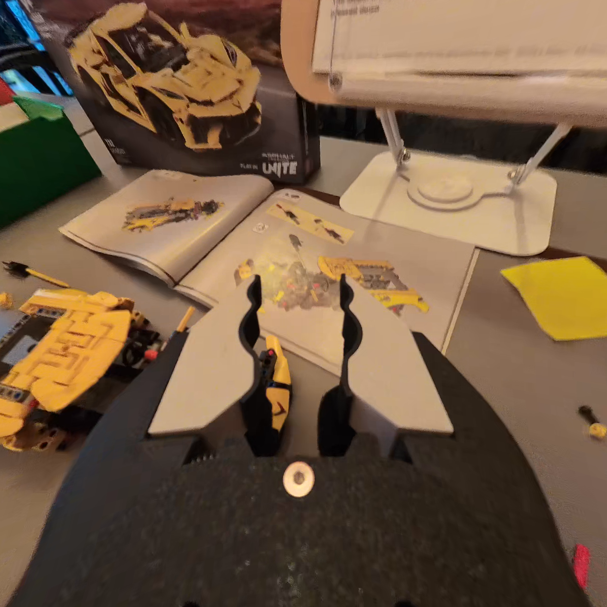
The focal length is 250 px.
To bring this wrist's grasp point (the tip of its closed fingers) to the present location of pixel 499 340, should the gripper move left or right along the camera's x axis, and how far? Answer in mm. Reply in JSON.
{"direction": "right", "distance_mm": 158}

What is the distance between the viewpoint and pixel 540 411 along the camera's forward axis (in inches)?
6.80

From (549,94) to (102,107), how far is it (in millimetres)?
550

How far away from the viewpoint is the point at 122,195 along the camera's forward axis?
0.414 meters

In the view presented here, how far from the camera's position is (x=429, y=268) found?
0.255 metres

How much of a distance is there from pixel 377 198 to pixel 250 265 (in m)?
0.190

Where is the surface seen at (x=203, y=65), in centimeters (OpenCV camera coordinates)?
(-11.8, -27.9, 29.9)

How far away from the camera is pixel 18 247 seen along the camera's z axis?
0.363m

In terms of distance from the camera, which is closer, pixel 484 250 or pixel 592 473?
pixel 592 473

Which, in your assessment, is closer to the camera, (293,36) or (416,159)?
(293,36)

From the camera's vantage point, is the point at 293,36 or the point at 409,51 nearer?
the point at 409,51

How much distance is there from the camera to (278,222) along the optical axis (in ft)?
1.001

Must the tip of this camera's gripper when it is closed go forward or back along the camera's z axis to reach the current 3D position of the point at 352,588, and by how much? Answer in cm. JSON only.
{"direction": "back", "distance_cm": 11.5}

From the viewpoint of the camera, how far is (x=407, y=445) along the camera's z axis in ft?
0.194

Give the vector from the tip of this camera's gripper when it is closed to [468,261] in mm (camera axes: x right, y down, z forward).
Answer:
(165, -27, 102)

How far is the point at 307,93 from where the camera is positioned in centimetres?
24.4

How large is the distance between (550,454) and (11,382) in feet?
1.113

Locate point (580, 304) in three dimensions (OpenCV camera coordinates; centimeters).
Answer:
(23.1, 0.1, 21.2)

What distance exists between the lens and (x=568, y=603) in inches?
1.53

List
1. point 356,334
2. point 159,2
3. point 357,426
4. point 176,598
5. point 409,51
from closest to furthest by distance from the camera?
point 176,598 < point 357,426 < point 356,334 < point 409,51 < point 159,2

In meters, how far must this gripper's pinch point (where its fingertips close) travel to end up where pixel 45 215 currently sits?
0.499

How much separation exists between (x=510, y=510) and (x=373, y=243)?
0.854 feet

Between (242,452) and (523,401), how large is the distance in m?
0.209

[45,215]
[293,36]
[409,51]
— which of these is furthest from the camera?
[45,215]

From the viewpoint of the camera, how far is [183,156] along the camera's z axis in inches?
16.08

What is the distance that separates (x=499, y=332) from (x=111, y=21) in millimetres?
536

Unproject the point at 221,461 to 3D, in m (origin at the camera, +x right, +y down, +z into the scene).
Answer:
(-0.017, 0.033, 0.052)
